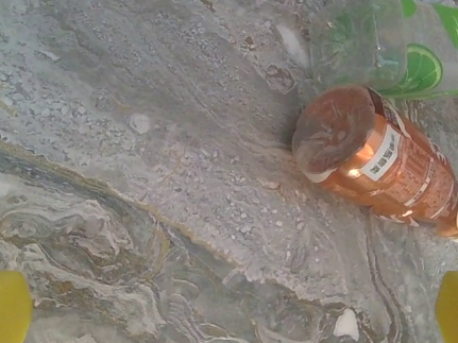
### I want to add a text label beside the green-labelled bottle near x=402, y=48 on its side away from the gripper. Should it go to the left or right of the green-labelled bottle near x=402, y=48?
Right.

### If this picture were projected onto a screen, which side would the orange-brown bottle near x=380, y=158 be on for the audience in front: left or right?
Right.

